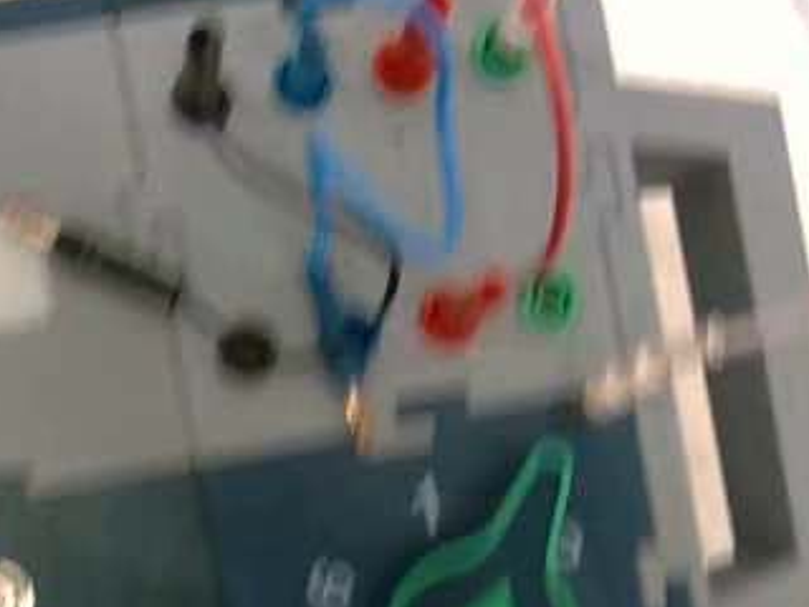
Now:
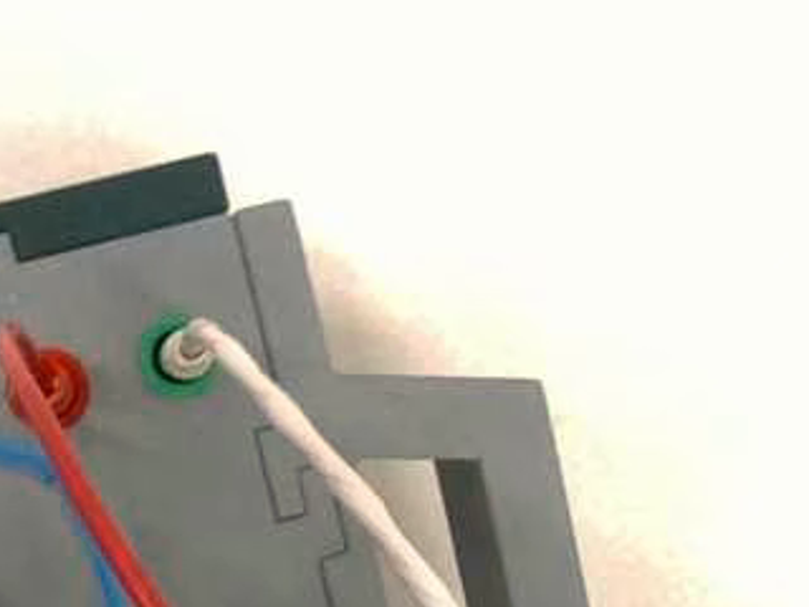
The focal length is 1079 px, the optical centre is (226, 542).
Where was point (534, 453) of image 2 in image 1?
[771, 154]
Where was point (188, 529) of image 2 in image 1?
[499, 184]
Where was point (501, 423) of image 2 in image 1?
[747, 129]
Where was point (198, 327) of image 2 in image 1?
[522, 21]
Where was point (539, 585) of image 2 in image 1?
[773, 264]
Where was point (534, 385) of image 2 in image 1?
[775, 102]
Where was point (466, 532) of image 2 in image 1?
[708, 234]
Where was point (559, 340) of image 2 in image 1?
hidden
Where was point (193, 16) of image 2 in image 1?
out of view
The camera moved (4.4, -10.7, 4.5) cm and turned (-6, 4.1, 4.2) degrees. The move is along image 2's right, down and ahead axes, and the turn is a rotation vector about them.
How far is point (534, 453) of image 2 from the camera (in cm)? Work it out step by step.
Same point in image 1: (771, 154)
Lens distortion: small
With the camera's turn undone = (771, 154) rotated by (6, -4.1, -4.2) degrees = (666, -1)
Shift in y = -1 − 453 = -454 px
Pixels from centre = -1 − 542 = -543 px
Depth = (focal length × move down − pixels from centre × move ahead) ÷ shift = (1079 × (-10.7) − (-543) × 4.5) ÷ (-454) = (-11545.3 − (-2443.5)) ÷ (-454) = -9101.8 ÷ (-454) = 20.0 cm
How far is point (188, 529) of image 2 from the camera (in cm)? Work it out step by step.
Same point in image 1: (499, 184)
Lens distortion: small
With the camera's turn undone = (499, 184) rotated by (6, -4.1, -4.2) degrees = (396, 43)
Shift in y = 43 − 529 = -486 px
Pixels from centre = 43 − 542 = -499 px
Depth = (focal length × move down − pixels from centre × move ahead) ÷ shift = (1079 × (-10.7) − (-499) × 4.5) ÷ (-486) = (-11545.3 − (-2245.5)) ÷ (-486) = -9299.8 ÷ (-486) = 19.1 cm
